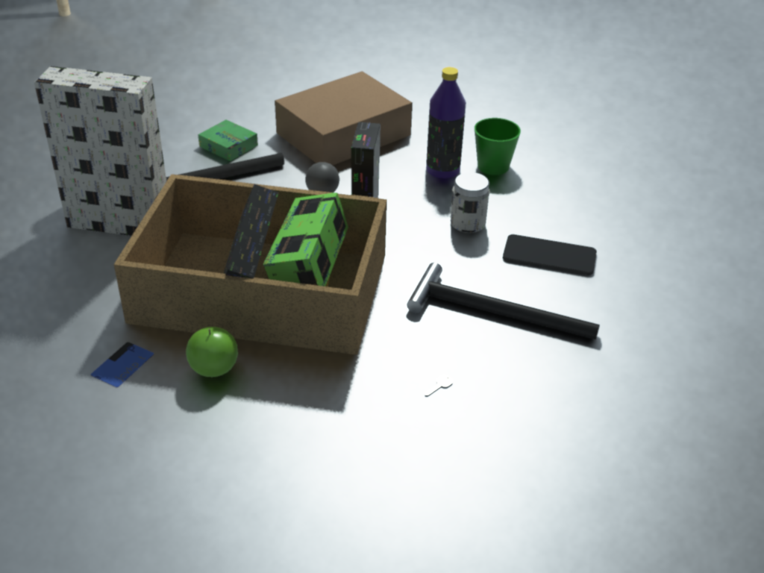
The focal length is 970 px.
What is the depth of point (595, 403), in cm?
143.6
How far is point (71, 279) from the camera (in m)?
1.64
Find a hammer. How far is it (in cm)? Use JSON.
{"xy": [493, 305], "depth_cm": 157.4}
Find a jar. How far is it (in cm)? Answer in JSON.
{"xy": [469, 202], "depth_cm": 171.3}
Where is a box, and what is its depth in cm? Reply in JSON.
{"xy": [227, 139], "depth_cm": 194.1}
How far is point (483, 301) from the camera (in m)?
1.58
